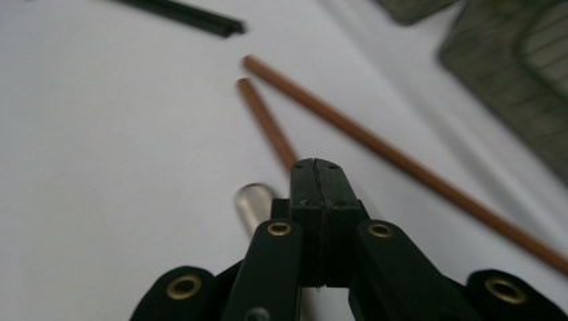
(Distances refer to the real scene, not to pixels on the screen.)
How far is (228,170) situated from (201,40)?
0.298 feet

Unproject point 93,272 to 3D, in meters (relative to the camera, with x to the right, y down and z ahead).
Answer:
(-0.082, 0.048, 0.125)

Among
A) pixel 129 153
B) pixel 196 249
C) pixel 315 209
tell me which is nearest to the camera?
pixel 315 209

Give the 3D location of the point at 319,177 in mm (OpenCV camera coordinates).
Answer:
(11, 5, 87)

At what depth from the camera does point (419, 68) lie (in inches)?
6.26

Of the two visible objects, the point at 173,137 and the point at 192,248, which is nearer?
the point at 192,248

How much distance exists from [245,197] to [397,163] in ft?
0.235

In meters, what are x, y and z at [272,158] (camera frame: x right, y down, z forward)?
(-0.005, -0.001, 0.142)

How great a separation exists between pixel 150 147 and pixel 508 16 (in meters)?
0.174

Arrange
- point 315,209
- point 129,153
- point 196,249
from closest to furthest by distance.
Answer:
1. point 315,209
2. point 196,249
3. point 129,153

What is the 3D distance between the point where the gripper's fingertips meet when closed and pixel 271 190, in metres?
0.027

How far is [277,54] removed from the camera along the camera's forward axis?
170mm

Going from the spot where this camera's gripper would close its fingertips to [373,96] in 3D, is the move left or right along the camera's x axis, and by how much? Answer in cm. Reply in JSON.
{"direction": "right", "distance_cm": 3.8}

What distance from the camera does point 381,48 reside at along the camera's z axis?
6.58 inches

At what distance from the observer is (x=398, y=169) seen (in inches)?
5.33

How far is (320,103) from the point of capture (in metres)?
0.151

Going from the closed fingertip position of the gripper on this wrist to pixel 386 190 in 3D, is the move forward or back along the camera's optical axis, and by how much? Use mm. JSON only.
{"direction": "forward", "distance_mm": 19}

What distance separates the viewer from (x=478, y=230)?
4.79 inches

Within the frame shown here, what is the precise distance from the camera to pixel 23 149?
0.155 meters

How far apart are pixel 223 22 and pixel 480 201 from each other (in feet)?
0.550

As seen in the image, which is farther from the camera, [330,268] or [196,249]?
[196,249]

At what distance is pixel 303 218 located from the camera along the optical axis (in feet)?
0.240

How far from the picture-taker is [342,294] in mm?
109

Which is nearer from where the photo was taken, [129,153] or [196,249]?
[196,249]

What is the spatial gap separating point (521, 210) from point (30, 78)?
27.2 cm

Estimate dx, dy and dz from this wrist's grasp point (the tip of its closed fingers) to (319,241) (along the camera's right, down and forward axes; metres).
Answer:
(0.000, 0.014, -0.039)

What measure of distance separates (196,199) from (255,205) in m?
0.029
